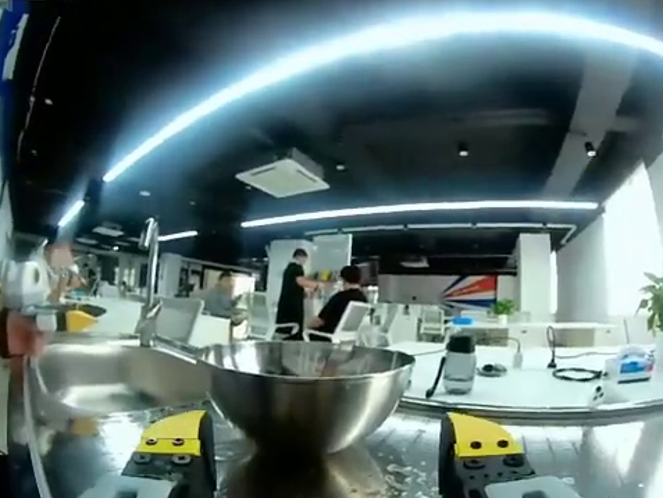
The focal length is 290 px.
> Using depth, how far is the spot at (374, 106) from the spot at (489, 278) in metres? Answer in JSON.
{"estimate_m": 3.86}
> what's the real distance the spot at (334, 271) to the spot at (462, 175)
[metres] Answer in JSON.
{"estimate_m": 2.48}
> The spot at (492, 149) and the spot at (489, 278): which one is nearer to the camera? Answer in JSON.
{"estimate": "spot at (492, 149)"}
